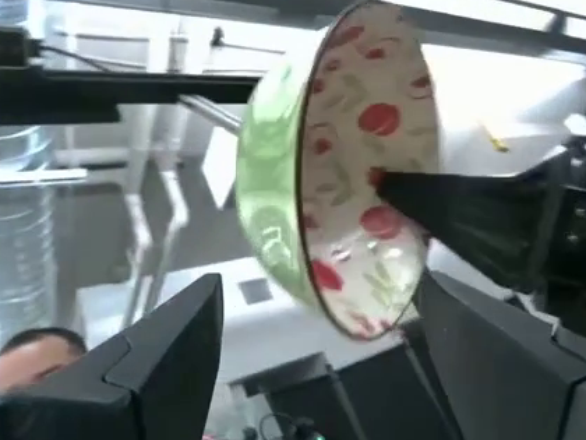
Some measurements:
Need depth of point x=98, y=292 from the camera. About 3223 mm from the camera.
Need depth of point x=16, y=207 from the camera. About 2010 mm from the camera.
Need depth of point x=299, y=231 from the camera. About 137 mm from the camera.
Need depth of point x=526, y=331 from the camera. About 77 mm from the camera.
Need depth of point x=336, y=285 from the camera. About 193 mm from the camera.
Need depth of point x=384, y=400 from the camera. About 2563 mm from the camera.
